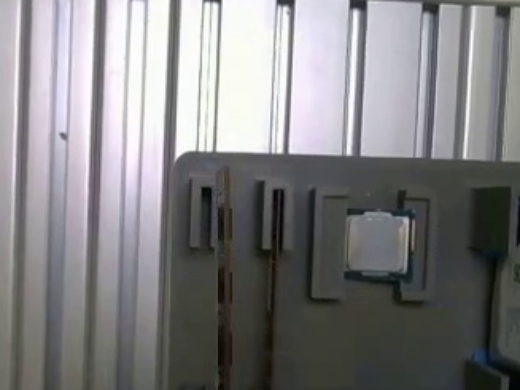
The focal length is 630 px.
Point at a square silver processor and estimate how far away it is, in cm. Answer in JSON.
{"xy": [376, 233], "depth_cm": 32.4}
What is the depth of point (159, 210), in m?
0.339
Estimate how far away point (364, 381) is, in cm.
33.7
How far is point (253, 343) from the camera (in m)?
0.334
